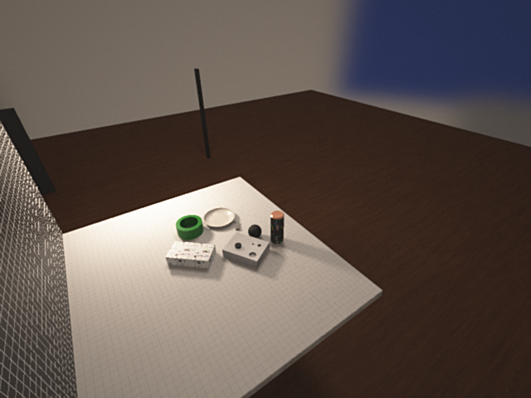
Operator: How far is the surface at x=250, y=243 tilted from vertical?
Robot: about 89 degrees
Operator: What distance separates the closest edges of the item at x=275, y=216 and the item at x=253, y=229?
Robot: about 4 cm
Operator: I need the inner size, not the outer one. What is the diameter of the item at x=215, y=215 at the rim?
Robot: about 13 cm
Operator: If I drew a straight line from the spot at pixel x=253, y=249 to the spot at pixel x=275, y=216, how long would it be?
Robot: about 15 cm
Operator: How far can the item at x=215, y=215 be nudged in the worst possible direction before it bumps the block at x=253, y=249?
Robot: about 9 cm
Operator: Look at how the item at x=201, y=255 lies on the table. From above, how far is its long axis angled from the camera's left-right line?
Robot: about 7 degrees
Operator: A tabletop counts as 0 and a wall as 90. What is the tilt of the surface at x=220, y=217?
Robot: about 1 degree
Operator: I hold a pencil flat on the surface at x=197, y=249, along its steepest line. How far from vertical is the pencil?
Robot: about 90 degrees
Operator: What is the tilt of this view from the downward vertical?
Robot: about 56 degrees
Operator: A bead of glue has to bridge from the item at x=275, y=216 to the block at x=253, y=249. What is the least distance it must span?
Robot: about 3 cm
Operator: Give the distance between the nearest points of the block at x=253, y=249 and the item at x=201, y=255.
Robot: about 3 cm
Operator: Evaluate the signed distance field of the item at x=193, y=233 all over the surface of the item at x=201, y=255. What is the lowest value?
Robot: about 5 cm
